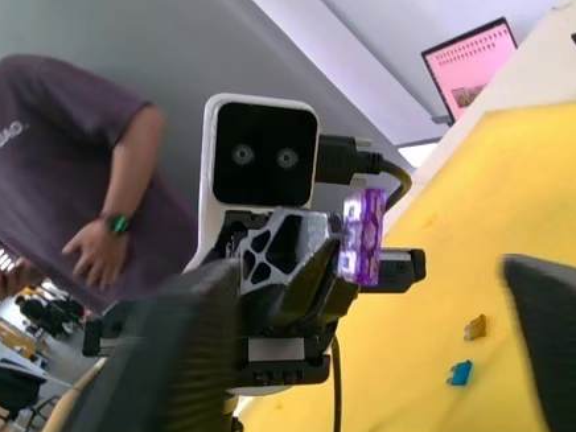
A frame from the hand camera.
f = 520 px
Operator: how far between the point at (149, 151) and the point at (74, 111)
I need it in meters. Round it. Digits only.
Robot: 0.16
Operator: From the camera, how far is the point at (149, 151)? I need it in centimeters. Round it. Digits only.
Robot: 109
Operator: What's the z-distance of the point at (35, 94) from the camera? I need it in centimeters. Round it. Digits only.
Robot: 108
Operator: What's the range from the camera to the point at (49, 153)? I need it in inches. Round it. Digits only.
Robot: 43
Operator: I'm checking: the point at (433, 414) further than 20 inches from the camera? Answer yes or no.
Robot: no
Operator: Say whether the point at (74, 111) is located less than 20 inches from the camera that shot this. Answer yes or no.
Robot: no
